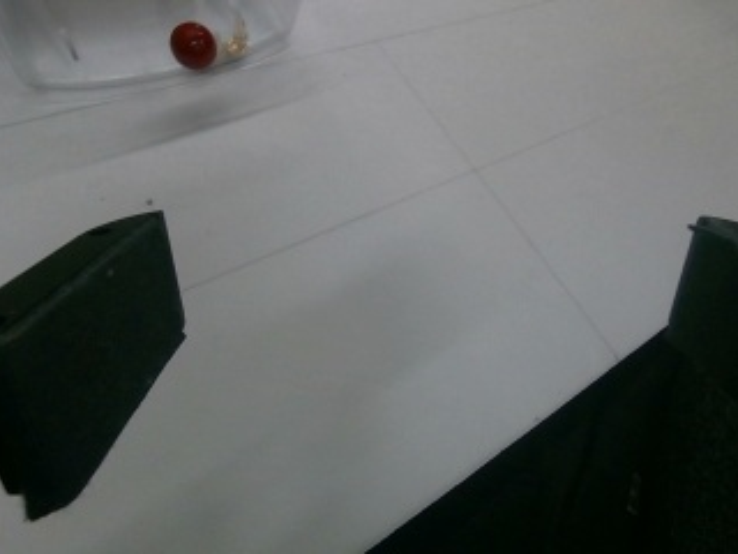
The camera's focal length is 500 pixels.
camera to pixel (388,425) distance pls Around 17.6 centimetres.
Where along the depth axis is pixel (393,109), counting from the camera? Around 24.6 centimetres.
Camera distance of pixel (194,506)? Around 15.3 centimetres.
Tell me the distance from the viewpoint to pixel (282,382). Around 17.5 centimetres.
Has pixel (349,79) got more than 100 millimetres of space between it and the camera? Yes.
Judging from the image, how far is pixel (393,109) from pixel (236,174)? Around 8.6 centimetres.
